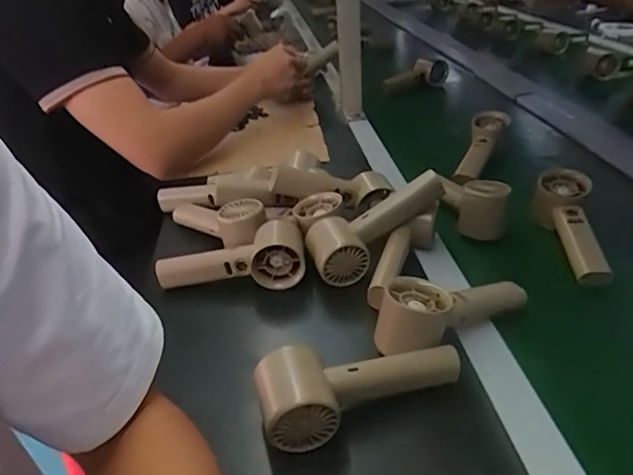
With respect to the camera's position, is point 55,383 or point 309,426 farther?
point 309,426

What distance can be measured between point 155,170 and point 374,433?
22.44 inches

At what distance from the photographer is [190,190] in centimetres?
72.2

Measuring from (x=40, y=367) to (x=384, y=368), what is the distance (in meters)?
0.247

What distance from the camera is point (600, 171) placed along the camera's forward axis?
805mm

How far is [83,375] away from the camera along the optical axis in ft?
0.889

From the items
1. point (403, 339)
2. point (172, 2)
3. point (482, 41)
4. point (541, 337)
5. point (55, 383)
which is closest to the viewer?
point (55, 383)

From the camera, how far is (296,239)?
578mm

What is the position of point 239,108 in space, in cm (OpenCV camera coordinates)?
(-15.4, -25.9, 104.9)

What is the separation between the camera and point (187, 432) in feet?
1.016

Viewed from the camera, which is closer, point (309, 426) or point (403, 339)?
point (309, 426)

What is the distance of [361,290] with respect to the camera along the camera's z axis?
0.558 m

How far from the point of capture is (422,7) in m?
1.823

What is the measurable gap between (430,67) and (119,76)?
2.182 feet

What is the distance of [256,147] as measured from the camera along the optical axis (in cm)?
97.5

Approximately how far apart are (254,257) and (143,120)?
37.0cm

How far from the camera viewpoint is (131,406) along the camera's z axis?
0.988ft

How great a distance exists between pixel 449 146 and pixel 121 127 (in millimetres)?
553

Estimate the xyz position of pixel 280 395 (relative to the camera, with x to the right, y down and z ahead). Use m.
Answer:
(-0.026, 0.116, 0.383)

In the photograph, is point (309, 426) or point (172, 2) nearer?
point (309, 426)

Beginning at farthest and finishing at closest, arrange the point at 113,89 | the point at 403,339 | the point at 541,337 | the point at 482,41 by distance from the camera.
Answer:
the point at 482,41, the point at 113,89, the point at 541,337, the point at 403,339

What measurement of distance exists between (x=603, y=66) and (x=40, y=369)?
136.8 centimetres

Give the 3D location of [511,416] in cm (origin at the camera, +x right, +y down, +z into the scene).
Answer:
(14.6, 13.5, 39.3)
